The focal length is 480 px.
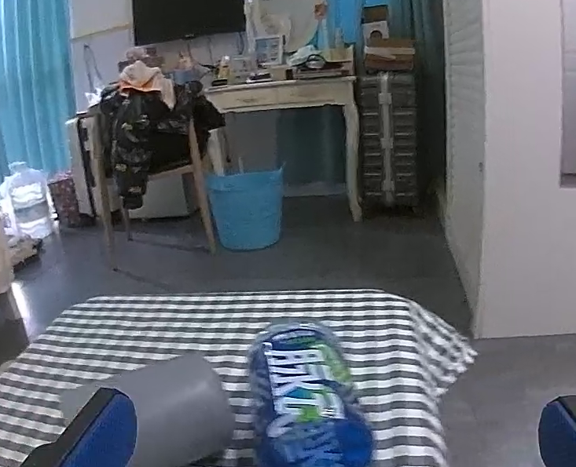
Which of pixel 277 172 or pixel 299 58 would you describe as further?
pixel 299 58

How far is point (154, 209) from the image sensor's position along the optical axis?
2.714 metres

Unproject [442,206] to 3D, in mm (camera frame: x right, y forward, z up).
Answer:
(710, 2156, 127)

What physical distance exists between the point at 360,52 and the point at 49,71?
2.224 meters

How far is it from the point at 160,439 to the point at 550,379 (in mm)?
1110

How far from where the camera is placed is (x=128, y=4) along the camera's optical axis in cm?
272.2

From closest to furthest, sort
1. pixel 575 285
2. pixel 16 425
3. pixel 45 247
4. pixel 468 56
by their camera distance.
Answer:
pixel 16 425, pixel 575 285, pixel 468 56, pixel 45 247

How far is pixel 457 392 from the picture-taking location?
108.3cm

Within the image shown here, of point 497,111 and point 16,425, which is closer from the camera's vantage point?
point 16,425

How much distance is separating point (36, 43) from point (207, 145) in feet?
6.201

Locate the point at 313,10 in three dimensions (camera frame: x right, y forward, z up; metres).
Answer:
(0.118, 2.459, 1.223)

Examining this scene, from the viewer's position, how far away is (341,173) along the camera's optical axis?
2730 mm

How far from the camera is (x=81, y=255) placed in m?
2.306

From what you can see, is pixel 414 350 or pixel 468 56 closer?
pixel 414 350

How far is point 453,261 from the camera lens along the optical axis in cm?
182.4

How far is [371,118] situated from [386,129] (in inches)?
3.52

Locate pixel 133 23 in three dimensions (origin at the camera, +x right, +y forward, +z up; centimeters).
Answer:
(-98.1, 270.4, 129.4)

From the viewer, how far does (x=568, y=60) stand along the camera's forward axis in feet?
3.241

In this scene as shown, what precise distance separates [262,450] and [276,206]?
1.906 meters

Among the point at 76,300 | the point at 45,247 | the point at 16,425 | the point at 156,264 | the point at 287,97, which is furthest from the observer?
the point at 45,247

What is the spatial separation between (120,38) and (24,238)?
137.9cm

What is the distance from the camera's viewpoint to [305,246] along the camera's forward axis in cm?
212.8

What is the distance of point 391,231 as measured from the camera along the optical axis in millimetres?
2206
